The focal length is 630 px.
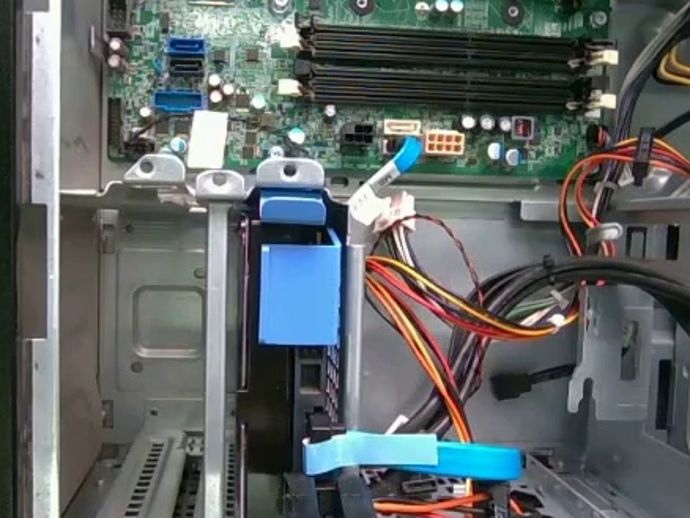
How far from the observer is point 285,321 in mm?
160

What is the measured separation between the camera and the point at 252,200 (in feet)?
0.531

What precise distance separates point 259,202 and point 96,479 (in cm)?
17.2

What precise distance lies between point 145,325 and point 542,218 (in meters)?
0.207

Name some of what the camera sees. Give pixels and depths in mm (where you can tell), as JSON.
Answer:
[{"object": "flat blue cable", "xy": [416, 455]}, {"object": "disk", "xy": [296, 293], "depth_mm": 160}]

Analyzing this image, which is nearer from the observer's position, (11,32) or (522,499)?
(11,32)

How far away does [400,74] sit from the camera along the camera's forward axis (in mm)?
299

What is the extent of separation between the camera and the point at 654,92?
0.336m

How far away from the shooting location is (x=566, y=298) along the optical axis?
309 mm

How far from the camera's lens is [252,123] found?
292 millimetres

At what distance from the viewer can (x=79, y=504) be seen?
9.07 inches

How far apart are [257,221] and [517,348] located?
217mm

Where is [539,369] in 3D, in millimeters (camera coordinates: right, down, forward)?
(102, 58, 338)

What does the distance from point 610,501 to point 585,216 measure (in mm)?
133

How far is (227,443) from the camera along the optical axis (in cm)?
16.6

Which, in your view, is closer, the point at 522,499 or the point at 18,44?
the point at 18,44

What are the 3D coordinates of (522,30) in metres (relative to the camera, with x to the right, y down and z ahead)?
(0.086, -0.112, 0.313)

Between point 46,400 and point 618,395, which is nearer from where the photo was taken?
point 46,400
